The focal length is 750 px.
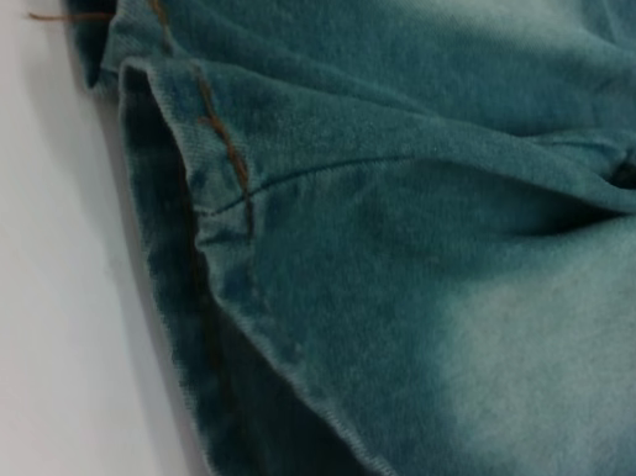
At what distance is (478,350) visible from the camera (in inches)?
9.81

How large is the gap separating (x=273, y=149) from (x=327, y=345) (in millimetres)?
57

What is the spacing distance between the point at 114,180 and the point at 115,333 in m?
0.04

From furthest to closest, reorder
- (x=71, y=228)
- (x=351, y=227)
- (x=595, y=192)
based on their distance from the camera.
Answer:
(x=595, y=192), (x=351, y=227), (x=71, y=228)

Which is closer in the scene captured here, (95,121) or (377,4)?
(95,121)

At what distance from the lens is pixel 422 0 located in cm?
28.0

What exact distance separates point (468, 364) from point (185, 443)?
10.3 centimetres

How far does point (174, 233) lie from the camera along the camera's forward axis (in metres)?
0.18

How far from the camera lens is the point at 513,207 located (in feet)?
0.89

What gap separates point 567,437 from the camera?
0.889 ft

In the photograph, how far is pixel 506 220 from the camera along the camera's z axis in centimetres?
27.1

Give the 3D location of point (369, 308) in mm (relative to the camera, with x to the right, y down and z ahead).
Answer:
(15, 21, 222)

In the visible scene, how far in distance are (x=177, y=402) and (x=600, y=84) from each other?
266 mm

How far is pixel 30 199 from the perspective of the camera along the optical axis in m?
0.17

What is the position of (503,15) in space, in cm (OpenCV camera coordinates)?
(7.6, -9.2, 31.3)

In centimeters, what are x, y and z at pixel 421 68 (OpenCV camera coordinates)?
(3.7, -6.1, 27.2)

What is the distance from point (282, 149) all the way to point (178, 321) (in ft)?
0.17

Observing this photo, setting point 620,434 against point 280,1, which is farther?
point 620,434

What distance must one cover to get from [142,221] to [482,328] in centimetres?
12.5

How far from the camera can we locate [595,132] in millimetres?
302

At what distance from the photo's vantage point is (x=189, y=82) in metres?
0.18

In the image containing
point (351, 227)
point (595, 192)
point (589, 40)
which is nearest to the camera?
point (351, 227)

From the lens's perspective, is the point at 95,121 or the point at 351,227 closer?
the point at 95,121
